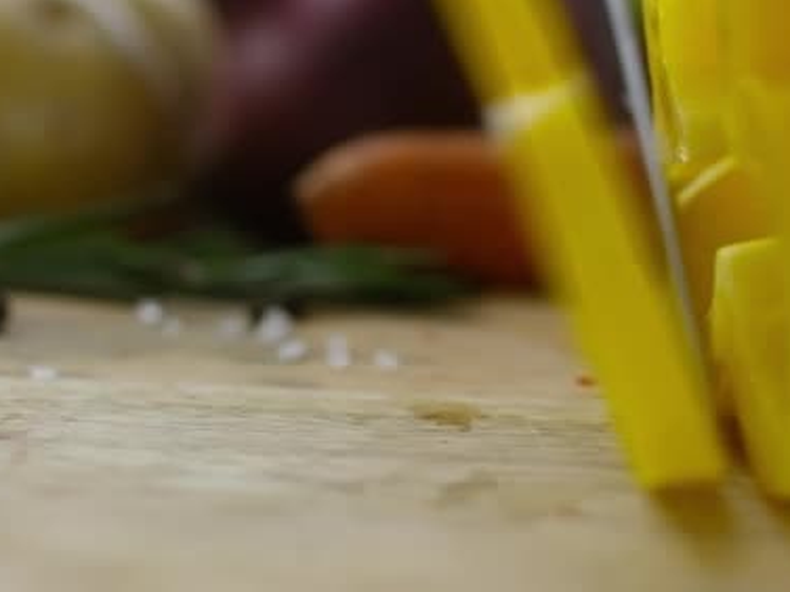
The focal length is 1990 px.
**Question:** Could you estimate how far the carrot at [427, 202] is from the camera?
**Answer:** 37.9 centimeters

